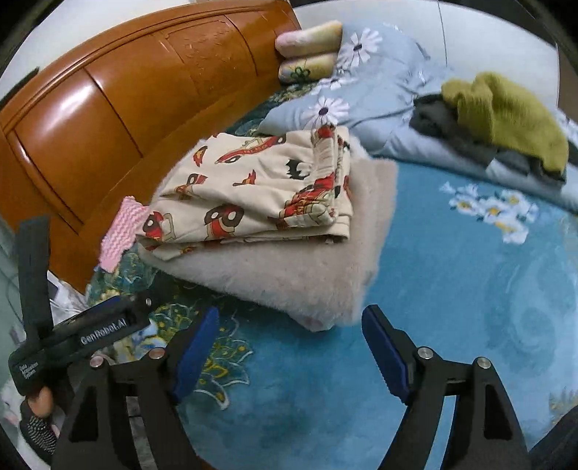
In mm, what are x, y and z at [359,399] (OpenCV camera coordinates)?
(73, 168, 177)

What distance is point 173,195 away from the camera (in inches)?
9.98

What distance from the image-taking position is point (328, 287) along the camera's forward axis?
0.173 metres

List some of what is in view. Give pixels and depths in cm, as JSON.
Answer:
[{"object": "folded beige fluffy garment", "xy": [309, 275], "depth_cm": 18.2}, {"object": "grey flowered quilt", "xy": [382, 88], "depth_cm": 50.2}, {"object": "wooden headboard", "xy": [125, 99], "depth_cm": 43.4}]

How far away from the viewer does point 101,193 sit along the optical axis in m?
0.457

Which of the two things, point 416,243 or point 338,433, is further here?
point 416,243

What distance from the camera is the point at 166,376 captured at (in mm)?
58

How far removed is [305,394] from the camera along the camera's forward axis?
7.73 inches

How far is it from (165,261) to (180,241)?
5.5 centimetres

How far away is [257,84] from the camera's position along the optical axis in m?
0.865

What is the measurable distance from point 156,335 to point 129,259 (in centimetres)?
23.9

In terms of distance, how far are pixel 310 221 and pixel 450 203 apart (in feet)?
0.949

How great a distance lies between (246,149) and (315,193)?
0.544 ft

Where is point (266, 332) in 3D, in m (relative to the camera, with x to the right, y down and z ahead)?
(-0.028, 0.120, 0.258)

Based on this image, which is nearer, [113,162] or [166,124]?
[113,162]

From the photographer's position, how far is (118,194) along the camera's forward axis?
1.659 feet

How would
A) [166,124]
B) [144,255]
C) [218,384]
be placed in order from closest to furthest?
1. [218,384]
2. [144,255]
3. [166,124]

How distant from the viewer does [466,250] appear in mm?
246
